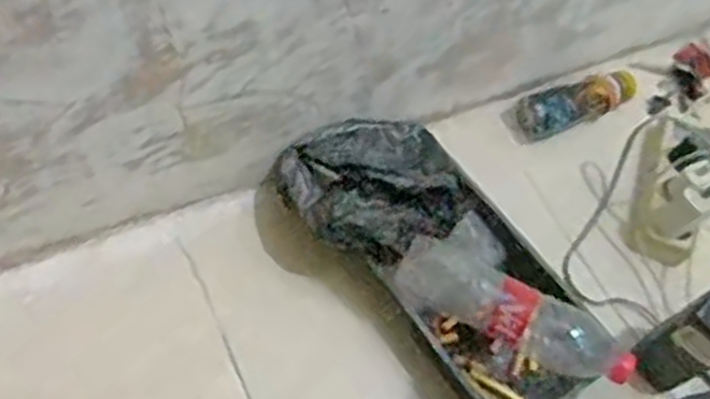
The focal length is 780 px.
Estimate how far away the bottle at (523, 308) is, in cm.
74.8
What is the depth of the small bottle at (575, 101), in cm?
93.1
